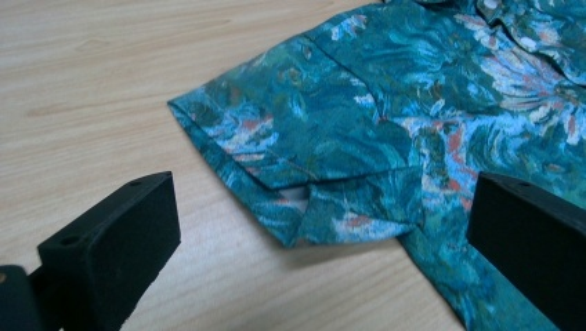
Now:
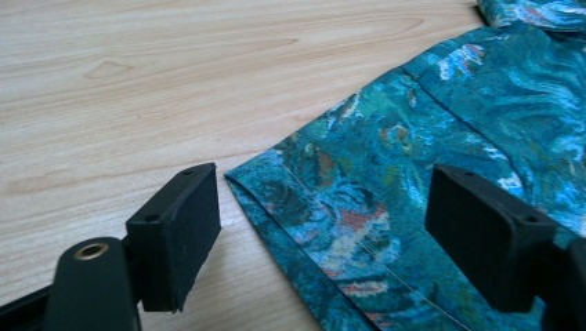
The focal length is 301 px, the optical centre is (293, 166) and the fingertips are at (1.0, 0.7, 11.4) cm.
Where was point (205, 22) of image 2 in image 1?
[162, 12]
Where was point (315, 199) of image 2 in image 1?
[226, 113]
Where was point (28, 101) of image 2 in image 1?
[38, 65]
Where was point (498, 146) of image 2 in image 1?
[360, 78]
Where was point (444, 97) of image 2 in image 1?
[332, 51]
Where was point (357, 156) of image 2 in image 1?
[259, 89]
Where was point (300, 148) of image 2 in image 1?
[218, 84]
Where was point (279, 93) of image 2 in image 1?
[212, 54]
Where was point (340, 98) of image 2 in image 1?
[255, 56]
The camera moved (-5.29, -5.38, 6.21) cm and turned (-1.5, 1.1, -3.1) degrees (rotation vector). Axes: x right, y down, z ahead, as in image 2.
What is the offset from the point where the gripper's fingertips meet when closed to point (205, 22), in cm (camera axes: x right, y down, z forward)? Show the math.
In image 1: (162, 12)
Lens distortion: small
Corrected for the turn = (162, 12) rotated by (1.5, -1.1, 3.1) degrees = (162, -7)
Disparity in x = 162 - 205 = -43 px
Pixels from centre = 162 - 293 = -131 px
Depth = (focal length * move right - pixels from centre * move ahead) / disparity = (301 * (-5.29) - (-131) * 6.21) / (-43) = (-1592.29 - (-813.51)) / (-43) = -778.78 / (-43) = 18.1 cm
Right of the camera = (x - centre x) * depth / focal length = (205 - 293) * 18.1 / 301 = -5.3 cm
Down from the camera = (y - centre y) * depth / focal length = (22 - 166) * 18.1 / 301 = -8.7 cm
From the fingertips = (right, down, depth) - fingertips = (-5.3, -8.7, 18.1) - (1.0, 0.7, 11.4) = (-6.3, -9.4, 6.7) cm
Is that point where the fingertips would close? no
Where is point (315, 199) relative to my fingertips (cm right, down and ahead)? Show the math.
In image 1: (226, 113)
Lens distortion: small
Corrected for the turn = (226, 113) rotated by (1.5, -1.1, 3.1) degrees = (223, 101)
Disparity in y = 101 - 199 = -98 px
Pixels from centre = 101 - 166 = -65 px
Depth = (focal length * move down - pixels from centre * move ahead) / disparity = (301 * (-5.38) - (-65) * 6.21) / (-98) = (-1619.38 - (-403.65)) / (-98) = -1215.73 / (-98) = 12.4 cm
Right of the camera = (x - centre x) * depth / focal length = (315 - 293) * 12.4 / 301 = 0.9 cm
Down from the camera = (y - centre y) * depth / focal length = (199 - 166) * 12.4 / 301 = 1.4 cm
From the fingertips = (right, down, depth) - fingertips = (0.9, 1.4, 12.4) - (1.0, 0.7, 11.4) = (-0.1, 0.7, 1.0) cm
Is that point where the fingertips would close? maybe
